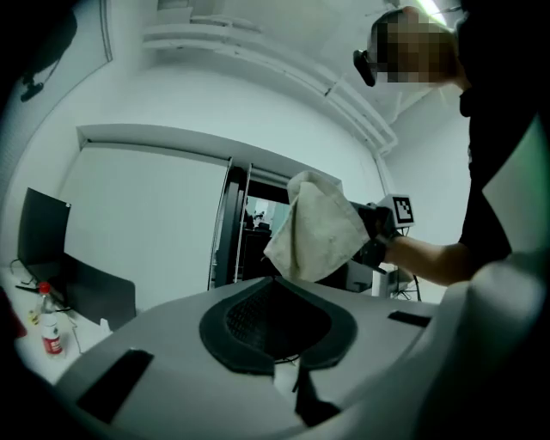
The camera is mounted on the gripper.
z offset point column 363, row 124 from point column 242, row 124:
570 mm
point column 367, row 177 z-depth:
1293 mm
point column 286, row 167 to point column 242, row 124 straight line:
415 mm
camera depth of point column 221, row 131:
646 mm
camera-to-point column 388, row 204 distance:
188 mm
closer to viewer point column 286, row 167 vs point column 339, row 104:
point column 286, row 167
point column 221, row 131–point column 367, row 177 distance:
1545 mm
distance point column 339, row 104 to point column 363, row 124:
458 mm
